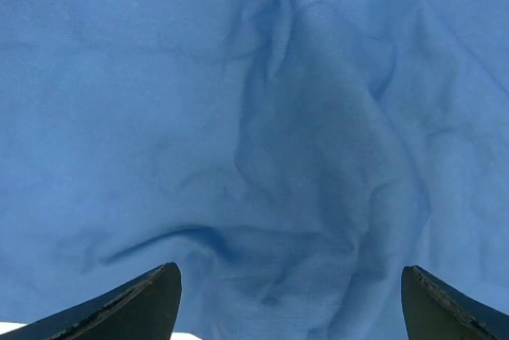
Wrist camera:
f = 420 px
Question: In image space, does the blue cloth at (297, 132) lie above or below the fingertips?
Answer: Above.

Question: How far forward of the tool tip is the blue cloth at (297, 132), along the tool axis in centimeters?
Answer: Approximately 11.6 centimeters.

